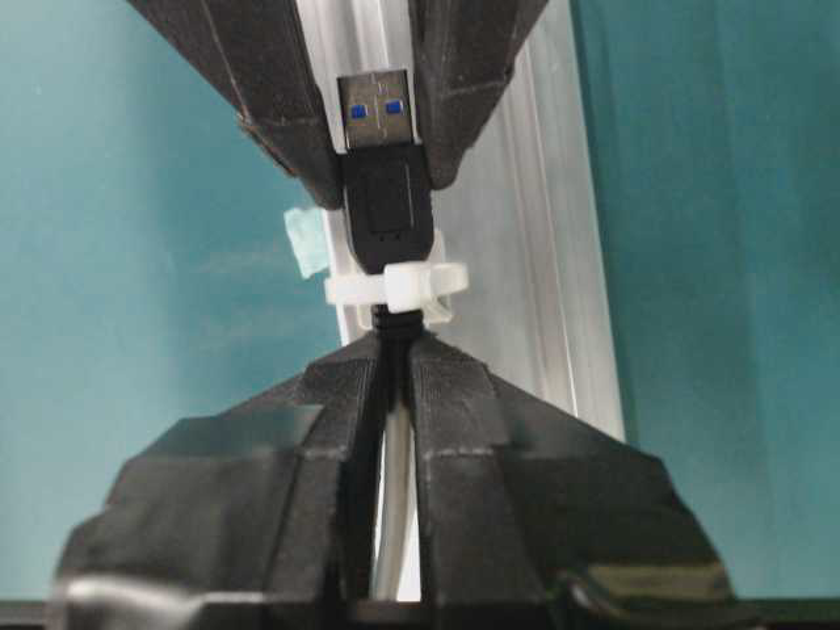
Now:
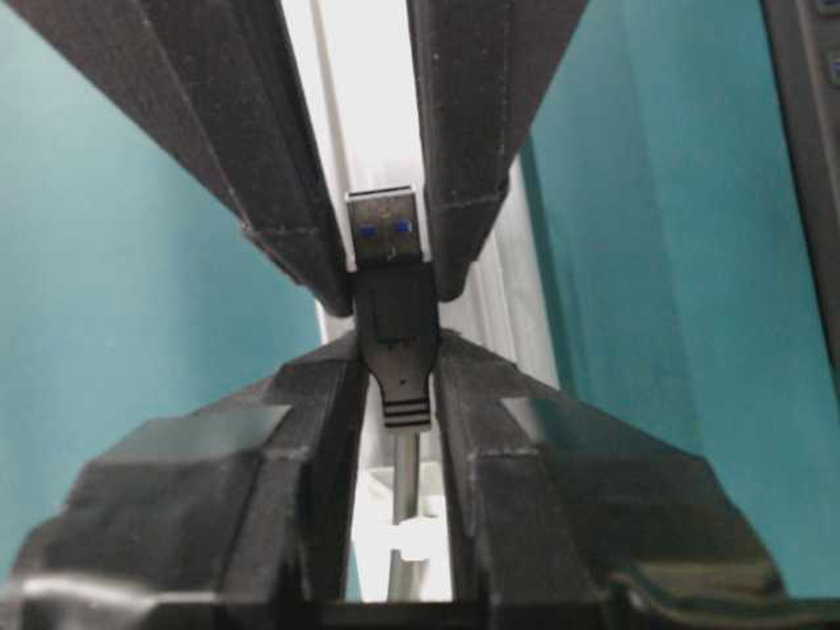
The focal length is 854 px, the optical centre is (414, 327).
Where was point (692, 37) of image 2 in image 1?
out of view
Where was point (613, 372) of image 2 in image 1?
[650, 133]
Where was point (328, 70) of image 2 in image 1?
out of view
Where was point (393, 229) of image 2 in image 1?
moved
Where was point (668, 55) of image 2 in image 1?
out of view
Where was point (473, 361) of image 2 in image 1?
on the gripper
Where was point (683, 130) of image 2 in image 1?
out of view
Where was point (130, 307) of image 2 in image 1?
[65, 41]
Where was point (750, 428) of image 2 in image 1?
[803, 203]
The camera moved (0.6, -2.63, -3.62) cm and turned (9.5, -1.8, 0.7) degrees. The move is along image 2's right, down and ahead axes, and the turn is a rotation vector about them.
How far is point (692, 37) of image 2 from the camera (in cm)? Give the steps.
Same point in image 1: out of view, so can't triangulate
Depth ≈ 25.7 cm
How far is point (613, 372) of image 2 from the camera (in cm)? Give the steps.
Same point in image 1: (650, 133)
Lens distortion: small
Without the rotation = (650, 133) rotated by (-9.5, 1.8, -0.7) degrees = (672, 274)
Disparity in y = 274 − 372 = -98 px
Pixels from centre = 274 − 327 = -53 px
Depth = (focal length × move down − pixels from centre × move ahead) / disparity = (854 × (-2.63) − (-53) × (-3.62)) / (-98) = (-2246.02 − 191.86) / (-98) = -2437.88 / (-98) = 24.9 cm
